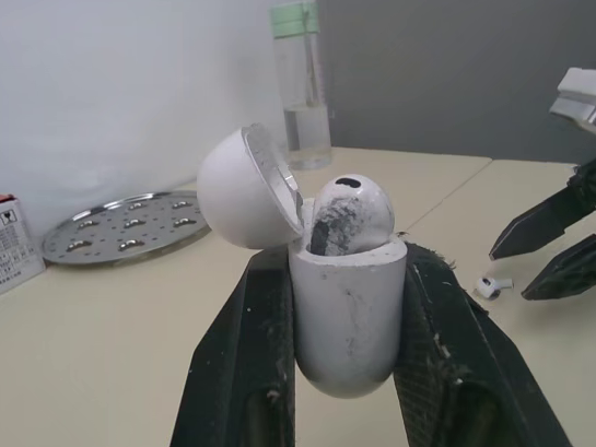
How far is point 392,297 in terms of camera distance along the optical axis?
0.07 metres

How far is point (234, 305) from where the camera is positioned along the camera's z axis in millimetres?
70

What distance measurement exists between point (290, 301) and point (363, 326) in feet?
0.04

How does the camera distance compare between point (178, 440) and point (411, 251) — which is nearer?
point (178, 440)

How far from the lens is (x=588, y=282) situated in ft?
0.77

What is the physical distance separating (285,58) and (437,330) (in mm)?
671

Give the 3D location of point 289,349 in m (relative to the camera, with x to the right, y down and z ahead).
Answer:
(-0.001, 0.018, 0.063)

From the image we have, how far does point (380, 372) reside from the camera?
7.5 centimetres

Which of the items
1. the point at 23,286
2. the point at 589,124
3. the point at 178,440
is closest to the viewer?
the point at 178,440

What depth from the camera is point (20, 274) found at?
1.597 feet

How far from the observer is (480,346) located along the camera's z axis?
2.43 inches

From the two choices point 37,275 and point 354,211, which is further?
point 37,275

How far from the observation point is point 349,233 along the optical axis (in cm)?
7.1

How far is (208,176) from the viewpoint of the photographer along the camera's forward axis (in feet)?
0.24

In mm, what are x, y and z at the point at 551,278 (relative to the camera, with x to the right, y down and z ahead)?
(144, 31, 239)

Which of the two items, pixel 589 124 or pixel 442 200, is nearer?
pixel 589 124

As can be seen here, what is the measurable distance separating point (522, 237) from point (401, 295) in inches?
10.22

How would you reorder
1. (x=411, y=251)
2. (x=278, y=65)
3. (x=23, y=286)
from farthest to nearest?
(x=278, y=65)
(x=23, y=286)
(x=411, y=251)

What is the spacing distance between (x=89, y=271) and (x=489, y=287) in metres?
0.42

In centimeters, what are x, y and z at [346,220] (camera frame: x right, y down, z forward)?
(0.8, -0.1, 7.2)

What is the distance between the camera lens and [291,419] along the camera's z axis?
0.198 ft

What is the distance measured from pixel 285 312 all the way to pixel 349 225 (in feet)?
0.06
